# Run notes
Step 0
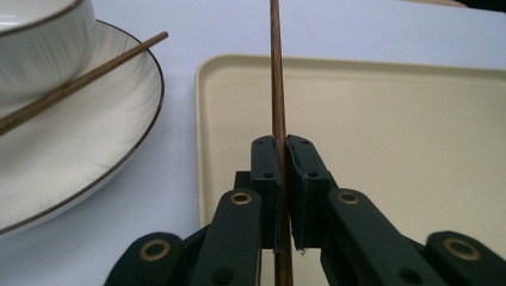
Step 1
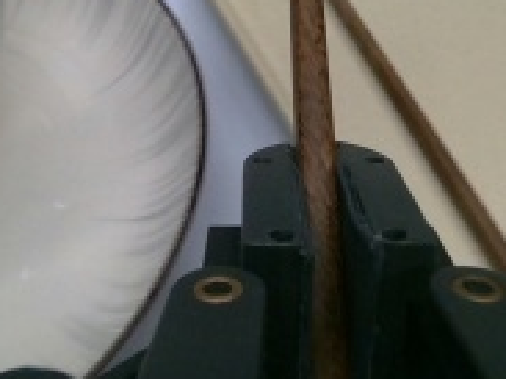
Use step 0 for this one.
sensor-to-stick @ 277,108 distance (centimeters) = 10.8
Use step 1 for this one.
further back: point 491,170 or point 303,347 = point 491,170
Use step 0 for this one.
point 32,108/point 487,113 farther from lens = point 487,113
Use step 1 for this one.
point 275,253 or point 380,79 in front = point 275,253
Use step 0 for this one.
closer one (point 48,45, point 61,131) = point 48,45
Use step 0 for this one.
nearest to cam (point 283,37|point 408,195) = point 408,195
